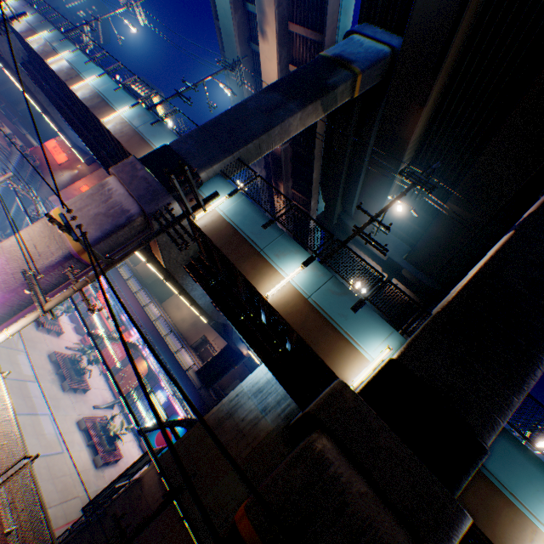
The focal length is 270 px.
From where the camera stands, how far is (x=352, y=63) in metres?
15.5

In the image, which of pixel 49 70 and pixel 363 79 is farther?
pixel 49 70

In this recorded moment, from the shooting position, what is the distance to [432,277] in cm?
2491

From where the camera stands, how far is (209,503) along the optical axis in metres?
14.6

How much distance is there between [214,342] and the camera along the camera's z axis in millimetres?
51562

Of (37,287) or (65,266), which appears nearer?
(37,287)

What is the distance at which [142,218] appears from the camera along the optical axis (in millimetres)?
11898

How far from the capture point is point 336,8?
17.6m

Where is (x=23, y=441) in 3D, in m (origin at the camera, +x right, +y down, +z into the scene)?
(-5.92, 4.04, 6.48)

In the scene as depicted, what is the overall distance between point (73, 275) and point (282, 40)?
22373mm

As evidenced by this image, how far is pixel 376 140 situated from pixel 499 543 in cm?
2132

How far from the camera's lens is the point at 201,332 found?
2074 inches

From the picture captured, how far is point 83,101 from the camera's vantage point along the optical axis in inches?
685

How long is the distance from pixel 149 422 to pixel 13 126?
52327mm

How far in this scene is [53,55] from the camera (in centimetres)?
2064

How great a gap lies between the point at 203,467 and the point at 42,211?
39340mm

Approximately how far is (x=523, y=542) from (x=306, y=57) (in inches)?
1083

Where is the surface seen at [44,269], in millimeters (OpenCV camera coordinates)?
(-9071, -85, 10852)

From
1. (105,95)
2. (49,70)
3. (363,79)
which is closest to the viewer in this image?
(363,79)

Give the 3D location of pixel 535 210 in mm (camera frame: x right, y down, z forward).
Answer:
(9991, -2333, 10297)

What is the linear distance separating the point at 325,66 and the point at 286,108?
14.0 ft

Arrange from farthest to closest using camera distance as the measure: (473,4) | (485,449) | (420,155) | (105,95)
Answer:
(420,155) > (105,95) > (473,4) > (485,449)

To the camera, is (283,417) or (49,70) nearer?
(283,417)
